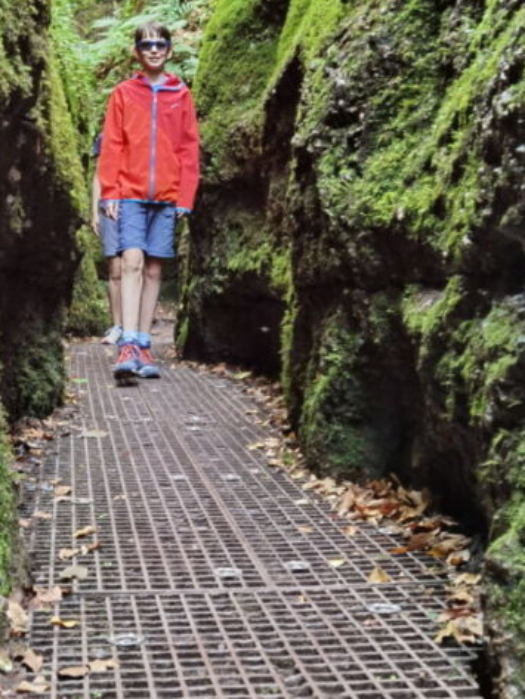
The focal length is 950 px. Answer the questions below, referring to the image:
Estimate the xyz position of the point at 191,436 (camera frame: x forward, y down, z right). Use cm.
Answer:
(627, 55, -47)

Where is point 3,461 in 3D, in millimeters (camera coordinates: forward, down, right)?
(4138, 476, -1121)

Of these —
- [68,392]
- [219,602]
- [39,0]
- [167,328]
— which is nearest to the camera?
[219,602]

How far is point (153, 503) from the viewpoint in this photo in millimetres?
4899

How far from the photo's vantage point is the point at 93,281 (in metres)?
11.8

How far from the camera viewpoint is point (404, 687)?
3.10 meters

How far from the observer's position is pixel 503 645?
9.88 ft

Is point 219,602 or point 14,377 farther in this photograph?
point 14,377

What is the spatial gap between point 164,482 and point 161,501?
0.35 meters

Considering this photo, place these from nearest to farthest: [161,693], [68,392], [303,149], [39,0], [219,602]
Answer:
[161,693] < [219,602] < [39,0] < [303,149] < [68,392]

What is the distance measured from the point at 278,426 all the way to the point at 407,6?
294 cm

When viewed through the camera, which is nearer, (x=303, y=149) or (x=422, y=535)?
(x=422, y=535)

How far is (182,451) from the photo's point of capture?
591 centimetres

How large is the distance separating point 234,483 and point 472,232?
223 centimetres

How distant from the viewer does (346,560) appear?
164 inches

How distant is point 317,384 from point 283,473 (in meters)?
0.53

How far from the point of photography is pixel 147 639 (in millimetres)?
3384

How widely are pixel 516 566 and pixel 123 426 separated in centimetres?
379

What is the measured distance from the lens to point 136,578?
393cm

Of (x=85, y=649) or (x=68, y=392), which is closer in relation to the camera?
(x=85, y=649)

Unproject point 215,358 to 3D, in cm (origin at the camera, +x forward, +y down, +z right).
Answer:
(908, 7, -46)

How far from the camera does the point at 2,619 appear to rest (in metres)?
3.30

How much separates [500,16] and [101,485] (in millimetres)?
3086
